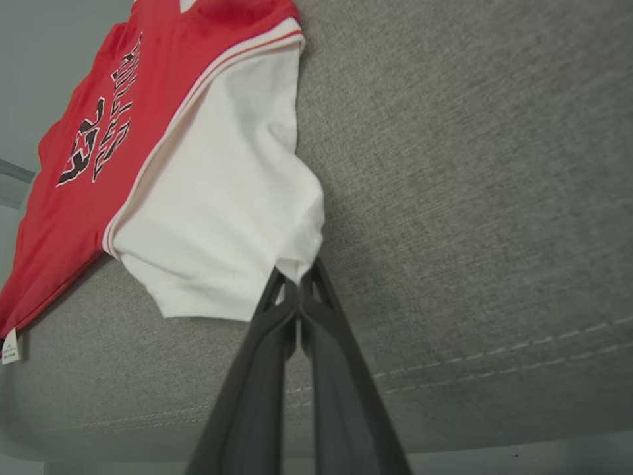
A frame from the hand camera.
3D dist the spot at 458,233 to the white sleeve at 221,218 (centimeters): 9.0
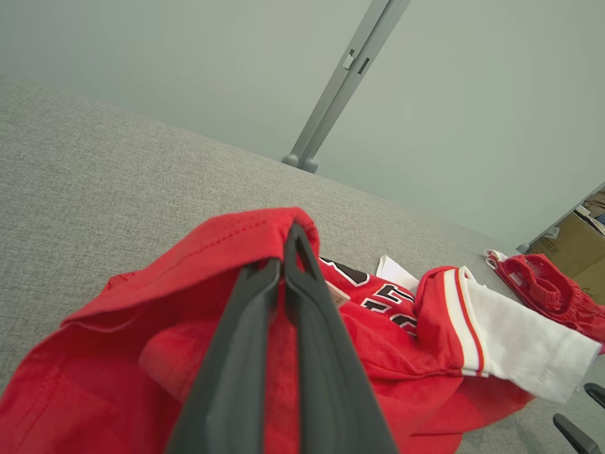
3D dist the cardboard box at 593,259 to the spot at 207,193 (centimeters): 116.7
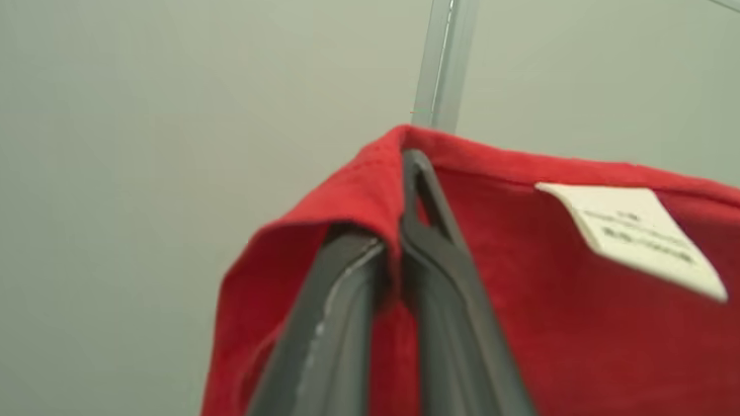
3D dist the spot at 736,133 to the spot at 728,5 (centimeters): 20.5
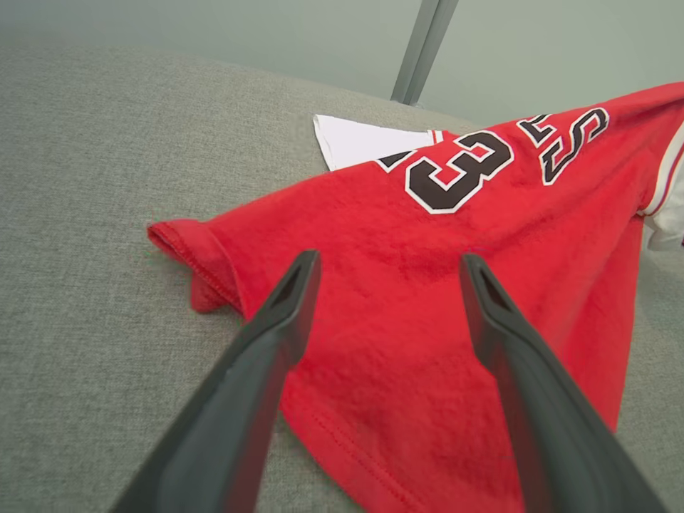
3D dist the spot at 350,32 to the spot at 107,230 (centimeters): 57.0
